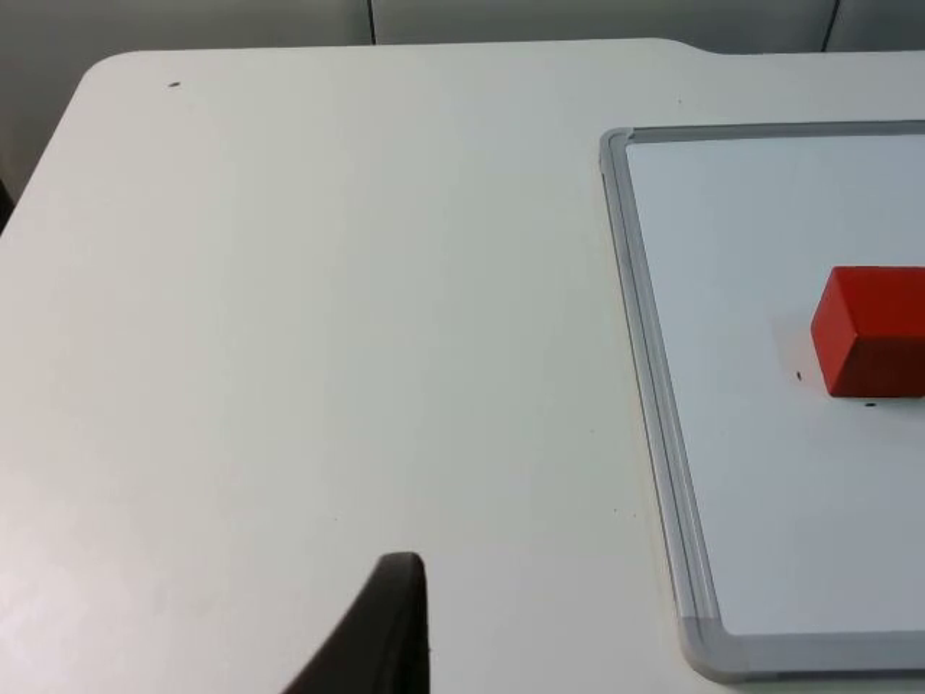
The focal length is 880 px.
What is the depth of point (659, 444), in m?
0.468
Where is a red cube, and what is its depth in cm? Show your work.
Pixel: (869, 321)
Edges: (867, 268), (867, 396)
Size in the image = 396 - 268 = 128 px
Physical size ≈ 6.8 cm
Depth = focal length · physical size / size in the image = 880 · 6.8 / 128 = 46.8 cm
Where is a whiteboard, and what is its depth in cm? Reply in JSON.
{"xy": [807, 480], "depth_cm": 44.8}
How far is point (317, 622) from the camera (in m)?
0.408
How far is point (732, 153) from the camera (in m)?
0.625
